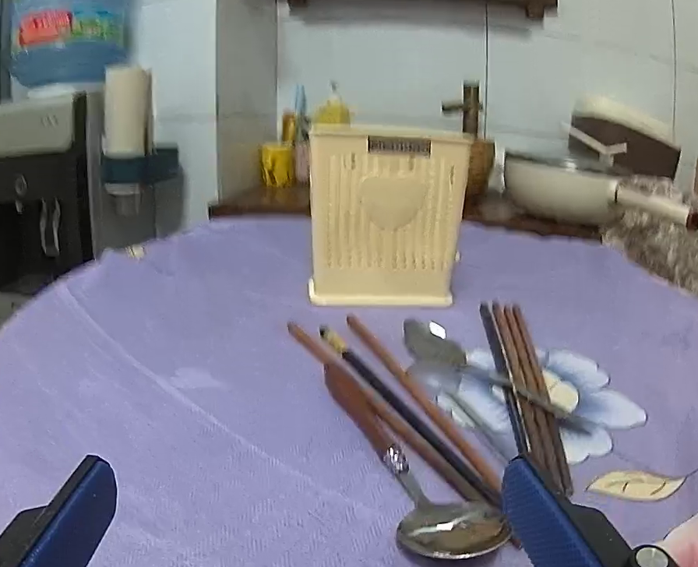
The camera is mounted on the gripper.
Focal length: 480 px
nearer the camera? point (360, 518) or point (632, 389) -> point (360, 518)
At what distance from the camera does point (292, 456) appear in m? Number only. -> 0.229
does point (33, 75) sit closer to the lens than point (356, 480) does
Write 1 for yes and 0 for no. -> 0
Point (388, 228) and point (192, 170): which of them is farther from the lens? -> point (192, 170)
